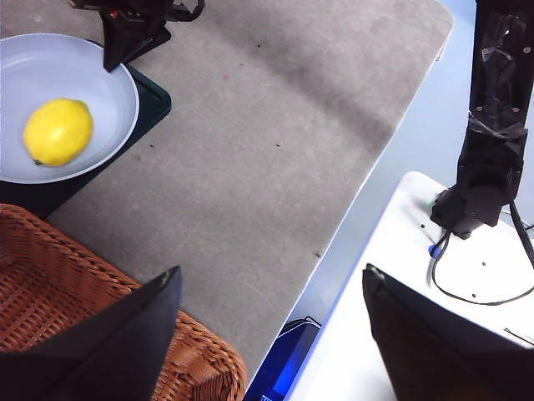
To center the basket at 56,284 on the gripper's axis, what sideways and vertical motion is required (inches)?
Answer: 8.5 to the left; 5.5 down
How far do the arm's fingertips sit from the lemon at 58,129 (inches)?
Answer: 15.1
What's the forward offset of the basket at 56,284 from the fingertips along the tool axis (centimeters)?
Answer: 21.1
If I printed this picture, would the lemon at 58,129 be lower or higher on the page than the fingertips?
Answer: higher
